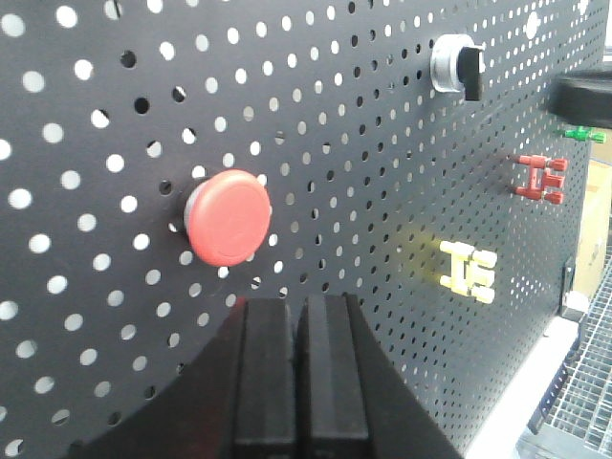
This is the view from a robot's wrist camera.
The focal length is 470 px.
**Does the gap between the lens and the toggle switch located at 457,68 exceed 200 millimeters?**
Yes.

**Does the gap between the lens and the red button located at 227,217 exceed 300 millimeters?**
No.

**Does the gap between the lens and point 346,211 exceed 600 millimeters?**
No.

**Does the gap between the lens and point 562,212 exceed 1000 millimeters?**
No.

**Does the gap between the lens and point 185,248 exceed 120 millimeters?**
Yes.

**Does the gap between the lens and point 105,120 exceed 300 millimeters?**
No.

